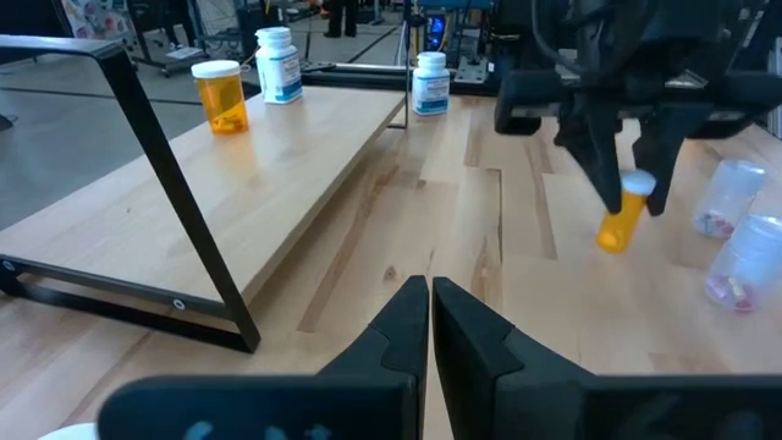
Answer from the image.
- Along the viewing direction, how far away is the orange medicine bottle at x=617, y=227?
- roughly 34.9 centimetres
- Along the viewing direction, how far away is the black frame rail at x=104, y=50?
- roughly 13.8 centimetres
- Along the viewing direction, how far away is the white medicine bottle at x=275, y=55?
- roughly 52.4 centimetres
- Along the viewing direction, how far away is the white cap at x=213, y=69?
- roughly 44.7 centimetres
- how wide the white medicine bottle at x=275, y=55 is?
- roughly 5.5 centimetres
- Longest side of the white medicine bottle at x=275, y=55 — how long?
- roughly 9.9 centimetres
